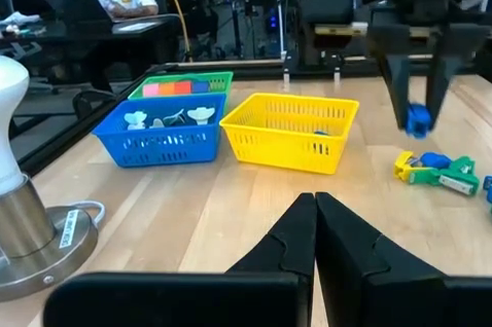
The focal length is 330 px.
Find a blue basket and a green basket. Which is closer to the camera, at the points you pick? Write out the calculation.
Blue basket: pixel (178, 144), depth ≈ 40.9 cm
Green basket: pixel (219, 79), depth ≈ 58.6 cm
Compare the depths: 40.9 < 58.6
Closer: blue basket
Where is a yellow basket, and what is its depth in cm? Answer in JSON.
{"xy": [272, 136], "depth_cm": 37.2}
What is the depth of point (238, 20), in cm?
293.6
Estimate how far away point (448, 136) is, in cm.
45.7
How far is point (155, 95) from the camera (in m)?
0.52
